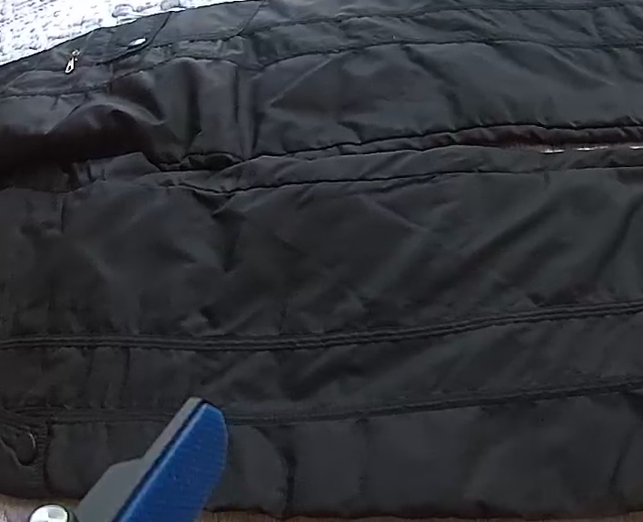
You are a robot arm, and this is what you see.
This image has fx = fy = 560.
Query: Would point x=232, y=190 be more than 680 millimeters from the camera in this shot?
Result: no
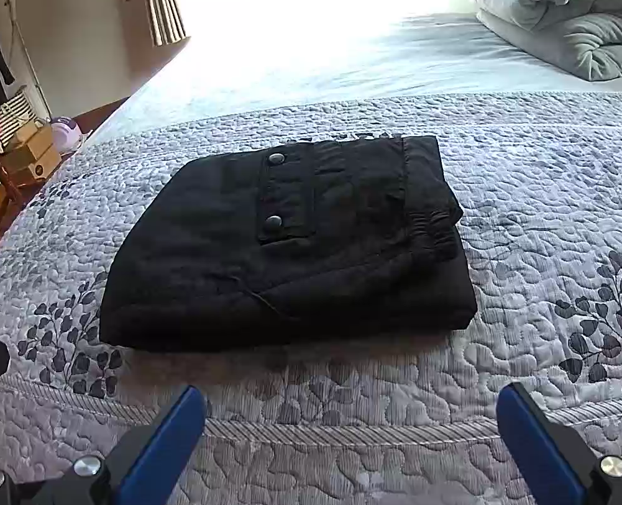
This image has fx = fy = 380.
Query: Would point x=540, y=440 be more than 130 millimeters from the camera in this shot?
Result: no
